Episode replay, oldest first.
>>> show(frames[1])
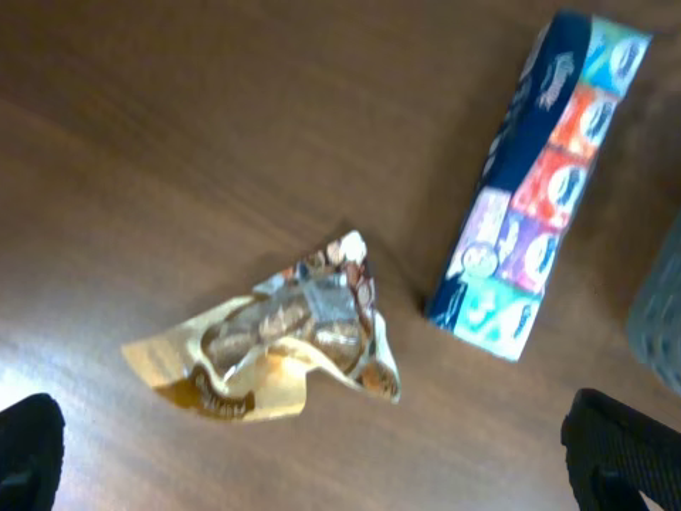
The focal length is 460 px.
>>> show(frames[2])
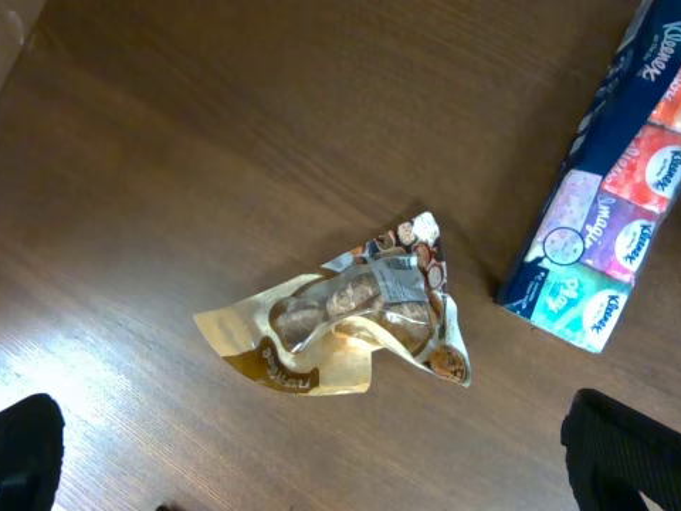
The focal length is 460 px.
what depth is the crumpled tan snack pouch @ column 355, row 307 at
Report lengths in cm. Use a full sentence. The z-distance from the camera to the crumpled tan snack pouch @ column 355, row 307 is 35.7 centimetres.
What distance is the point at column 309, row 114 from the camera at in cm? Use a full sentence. The distance from the camera to the point at column 309, row 114 comes out to 41.3 centimetres.
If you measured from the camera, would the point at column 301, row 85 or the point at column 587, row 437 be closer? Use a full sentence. Depth-wise, of the point at column 301, row 85 and the point at column 587, row 437, the nearer is the point at column 587, row 437.
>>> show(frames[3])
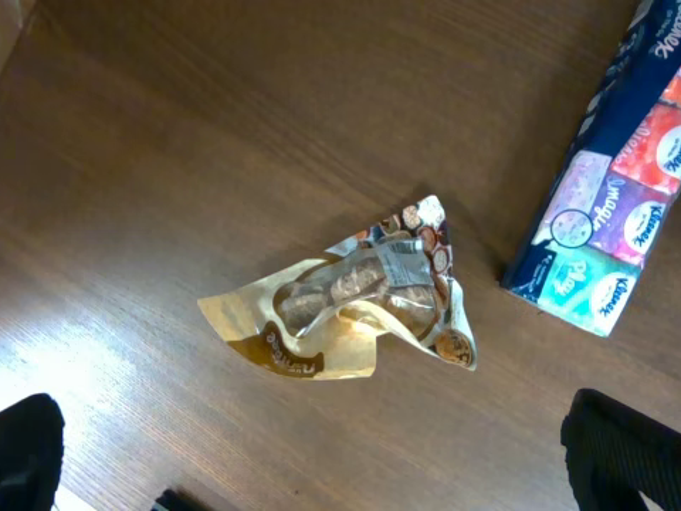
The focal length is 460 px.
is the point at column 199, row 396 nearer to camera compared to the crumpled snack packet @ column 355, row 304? no
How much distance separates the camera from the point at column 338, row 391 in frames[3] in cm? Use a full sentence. The point at column 338, row 391 in frames[3] appears at a camera distance of 40.3 centimetres.
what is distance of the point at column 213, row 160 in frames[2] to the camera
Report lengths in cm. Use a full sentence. Measured from the camera, the point at column 213, row 160 in frames[2] is 42.4 centimetres away.
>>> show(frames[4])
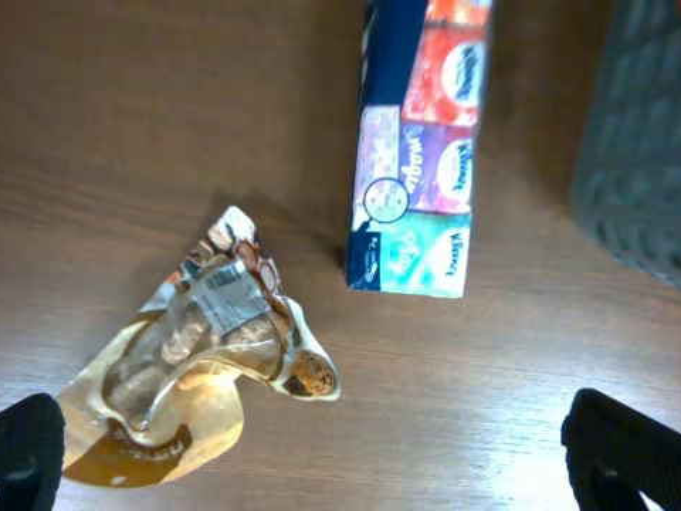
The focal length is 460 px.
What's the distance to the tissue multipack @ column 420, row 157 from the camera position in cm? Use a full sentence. The depth at the tissue multipack @ column 420, row 157 is 27.5 centimetres.
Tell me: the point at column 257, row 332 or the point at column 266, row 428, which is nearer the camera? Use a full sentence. Comparing the point at column 257, row 332 and the point at column 266, row 428, the smaller distance from the camera belongs to the point at column 257, row 332.
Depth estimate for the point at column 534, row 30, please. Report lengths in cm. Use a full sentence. Seen from the camera, the point at column 534, row 30 lies at a depth of 32.4 centimetres.
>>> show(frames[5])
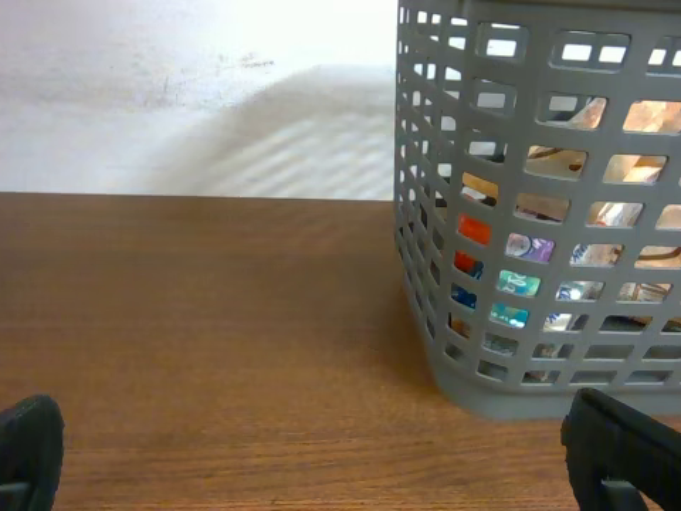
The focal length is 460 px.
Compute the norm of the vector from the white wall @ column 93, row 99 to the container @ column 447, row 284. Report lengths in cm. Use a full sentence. A straight line from the white wall @ column 93, row 99 to the container @ column 447, row 284 would be 49.5 centimetres long.
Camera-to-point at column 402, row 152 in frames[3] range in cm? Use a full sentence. The estimated depth of the point at column 402, row 152 in frames[3] from the camera is 39.4 centimetres.
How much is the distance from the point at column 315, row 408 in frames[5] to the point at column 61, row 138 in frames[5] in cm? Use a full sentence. The straight-line distance between the point at column 315, row 408 in frames[5] and the point at column 61, row 138 in frames[5] is 48.4 centimetres.
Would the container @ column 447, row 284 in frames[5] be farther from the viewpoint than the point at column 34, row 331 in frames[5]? no
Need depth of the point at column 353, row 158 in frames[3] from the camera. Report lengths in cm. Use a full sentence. The estimated depth of the point at column 353, row 158 in frames[3] from the camera is 40.0 centimetres.
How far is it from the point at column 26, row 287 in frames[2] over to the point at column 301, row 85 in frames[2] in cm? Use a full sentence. In the real scene, the point at column 26, row 287 in frames[2] and the point at column 301, row 85 in frames[2] are separated by 33.4 centimetres, point to point.
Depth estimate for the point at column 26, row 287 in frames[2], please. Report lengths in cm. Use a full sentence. In camera coordinates, the point at column 26, row 287 in frames[2] has a depth of 44.8 centimetres.
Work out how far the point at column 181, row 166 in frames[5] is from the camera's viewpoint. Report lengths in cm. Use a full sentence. Looking through the camera, the point at column 181, row 166 in frames[5] is about 59.5 centimetres away.
